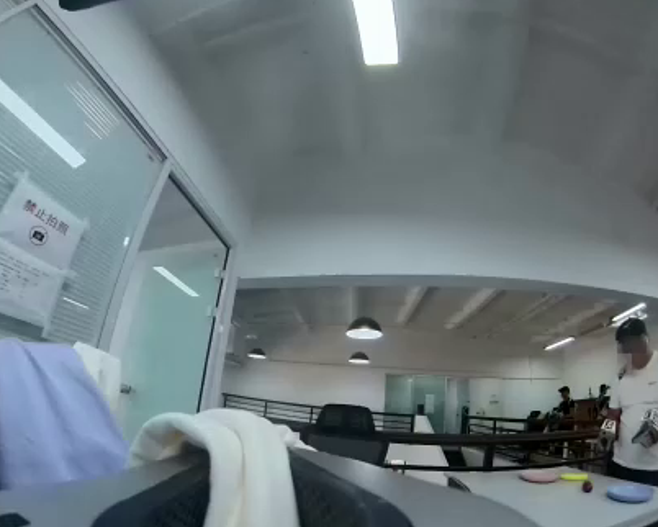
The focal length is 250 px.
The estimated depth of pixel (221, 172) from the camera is 1.84 metres.
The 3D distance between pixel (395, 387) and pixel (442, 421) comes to 1.90 metres.
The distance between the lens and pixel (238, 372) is 6.95 metres.
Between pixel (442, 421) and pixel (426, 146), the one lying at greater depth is pixel (442, 421).
